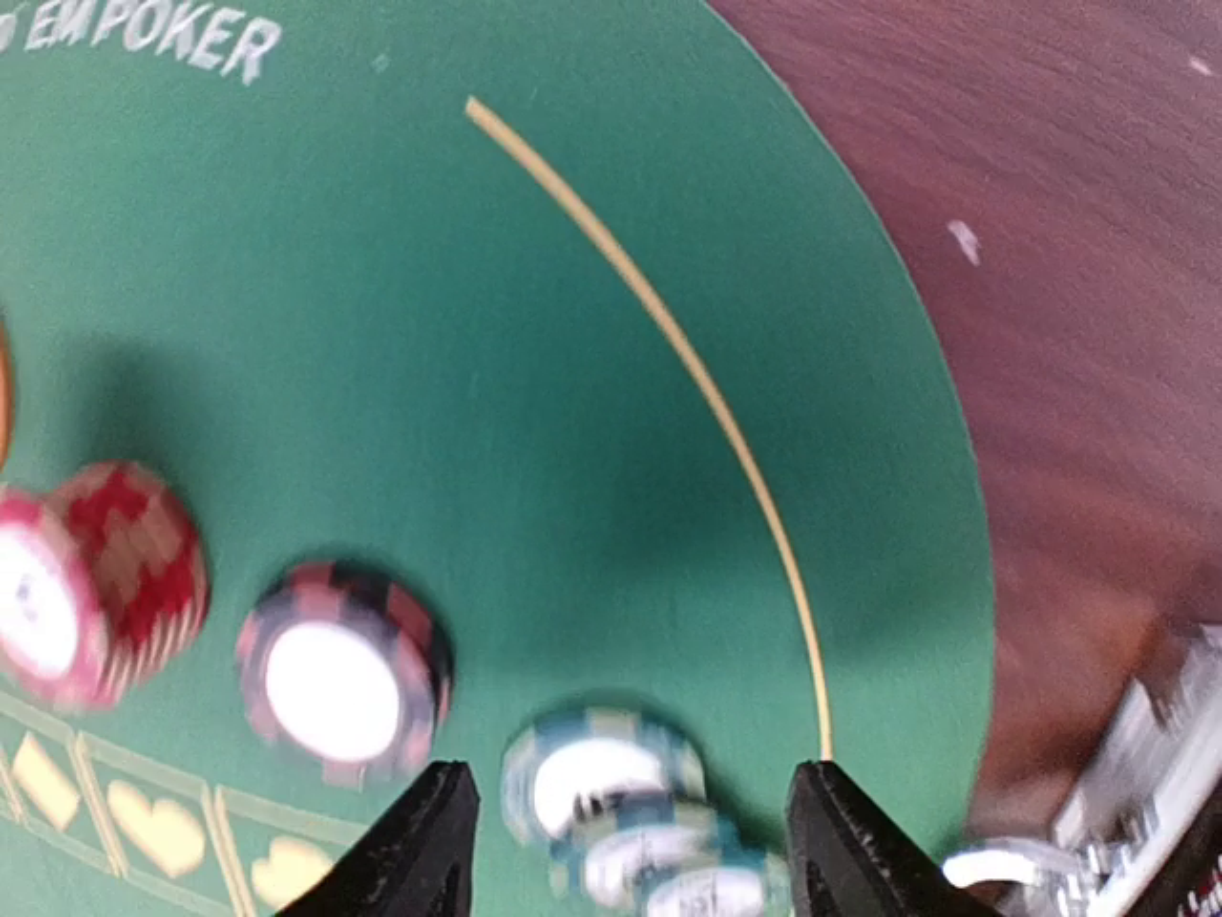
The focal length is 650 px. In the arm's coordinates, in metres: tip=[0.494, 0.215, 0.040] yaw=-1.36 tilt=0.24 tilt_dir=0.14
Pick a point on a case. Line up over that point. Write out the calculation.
Case: pixel (1146, 767)
Going straight down, the gripper lands at: (628, 734)
Gap right in the image ≈ 0.118 m
Gap up in the image ≈ -0.021 m
Image right, in the arm's axes = (cos(yaw), sin(yaw)) = (cos(-1.36), sin(-1.36)) = (0.209, -0.978)
Image up, in the arm's axes = (-sin(yaw), cos(yaw)) = (0.978, 0.209)
Move = gap right × image right + gap up × image up = 0.118 × (0.209, -0.978) + (-0.021) × (0.978, 0.209) = (0.004, -0.120) m
Goal = tip + move = (0.494, 0.215) + (0.004, -0.120) = (0.498, 0.095) m
Length of the move = √(0.004² + (-0.120)²) = 0.120 m
Lined up to begin with (within 0.02 m)? 0.120 ≥ 0.02, so no
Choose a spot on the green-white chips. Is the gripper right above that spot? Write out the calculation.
Green-white chips: pixel (611, 791)
Going straight down, the gripper lands at: (628, 734)
Gap right in the image ≈ -0.003 m
Gap up in the image ≈ -0.013 m
Image right, in the arm's axes = (cos(yaw), sin(yaw)) = (cos(-1.36), sin(-1.36)) = (0.209, -0.978)
Image up, in the arm's axes = (-sin(yaw), cos(yaw)) = (0.978, 0.209)
Move = gap right × image right + gap up × image up = -0.003 × (0.209, -0.978) + (-0.013) × (0.978, 0.209) = (-0.013, 0.000) m
Goal = tip + move = (0.494, 0.215) + (-0.013, 0.000) = (0.481, 0.215) m
Length of the move = √((-0.013)² + 0.000²) = 0.013 m
Lined up (within 0.02 m)? 0.013 < 0.02, so yes
